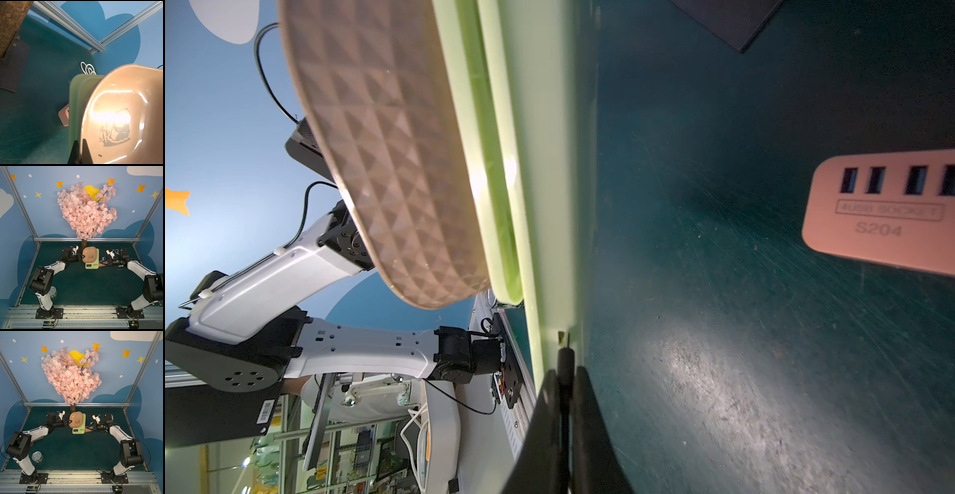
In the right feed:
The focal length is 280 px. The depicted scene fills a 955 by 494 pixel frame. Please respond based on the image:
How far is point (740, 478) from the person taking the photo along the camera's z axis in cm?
19.3

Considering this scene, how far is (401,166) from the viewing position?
80 millimetres

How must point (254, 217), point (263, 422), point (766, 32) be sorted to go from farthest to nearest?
point (263, 422), point (254, 217), point (766, 32)

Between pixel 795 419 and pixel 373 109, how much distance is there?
0.26 meters

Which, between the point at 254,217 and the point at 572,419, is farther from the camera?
the point at 254,217

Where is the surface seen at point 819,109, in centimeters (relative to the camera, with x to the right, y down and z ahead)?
(16.9, -7.5, 17.9)

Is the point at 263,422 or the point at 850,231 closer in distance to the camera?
the point at 850,231

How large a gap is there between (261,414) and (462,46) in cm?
112.9

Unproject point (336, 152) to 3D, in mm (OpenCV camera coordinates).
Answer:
(-63, -21, 78)

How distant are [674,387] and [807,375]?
101 millimetres

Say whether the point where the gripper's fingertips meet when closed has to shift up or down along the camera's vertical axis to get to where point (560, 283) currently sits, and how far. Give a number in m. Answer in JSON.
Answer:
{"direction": "up", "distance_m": 0.035}

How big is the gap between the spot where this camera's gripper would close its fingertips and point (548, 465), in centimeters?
3.3

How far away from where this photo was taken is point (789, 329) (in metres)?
0.18

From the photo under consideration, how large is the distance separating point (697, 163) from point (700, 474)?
238 millimetres

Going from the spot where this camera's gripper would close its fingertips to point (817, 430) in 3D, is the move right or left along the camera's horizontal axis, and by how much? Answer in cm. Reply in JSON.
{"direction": "right", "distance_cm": 15.1}

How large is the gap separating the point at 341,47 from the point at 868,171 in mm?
220

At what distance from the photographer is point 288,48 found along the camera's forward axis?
0.07m

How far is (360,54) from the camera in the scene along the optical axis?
71 millimetres

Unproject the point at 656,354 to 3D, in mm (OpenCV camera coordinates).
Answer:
(92, 108, 264)

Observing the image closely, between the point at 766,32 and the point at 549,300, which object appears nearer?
the point at 549,300

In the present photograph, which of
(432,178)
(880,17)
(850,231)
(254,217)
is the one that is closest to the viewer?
(432,178)

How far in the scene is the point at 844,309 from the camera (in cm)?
15.9

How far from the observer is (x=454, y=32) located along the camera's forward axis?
0.07m

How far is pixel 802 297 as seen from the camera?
176mm

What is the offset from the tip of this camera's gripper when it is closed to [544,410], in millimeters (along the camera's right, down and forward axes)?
(-5, -4, -17)

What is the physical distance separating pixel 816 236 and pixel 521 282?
0.539 ft

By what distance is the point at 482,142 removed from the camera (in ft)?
0.25
